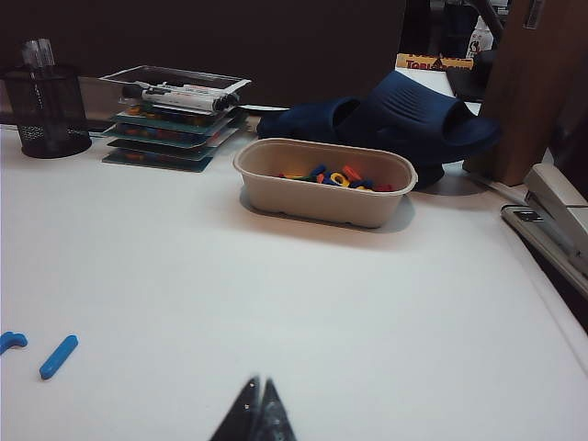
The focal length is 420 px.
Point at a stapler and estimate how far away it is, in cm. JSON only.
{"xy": [551, 211], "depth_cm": 40.0}
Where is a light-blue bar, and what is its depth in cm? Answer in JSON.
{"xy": [58, 356], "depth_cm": 26.4}
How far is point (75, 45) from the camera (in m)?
0.67
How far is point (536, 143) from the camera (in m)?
0.52
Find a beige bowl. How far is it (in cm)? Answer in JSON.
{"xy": [275, 198], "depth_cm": 42.5}
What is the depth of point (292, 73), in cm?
67.3
